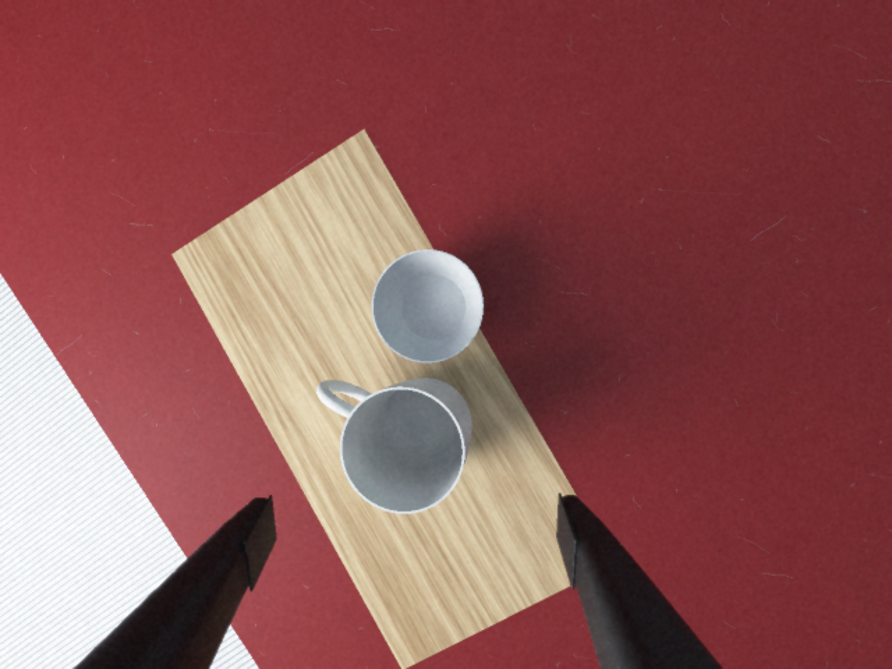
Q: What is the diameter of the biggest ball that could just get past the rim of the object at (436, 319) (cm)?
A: 9 centimetres.
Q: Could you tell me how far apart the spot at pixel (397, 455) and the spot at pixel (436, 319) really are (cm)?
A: 12 centimetres.
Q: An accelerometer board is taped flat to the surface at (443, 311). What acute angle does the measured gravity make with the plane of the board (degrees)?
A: 90°.
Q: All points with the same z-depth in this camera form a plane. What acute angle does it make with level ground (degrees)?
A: 8°.
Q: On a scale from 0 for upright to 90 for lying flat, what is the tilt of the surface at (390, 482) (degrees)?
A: 2°.
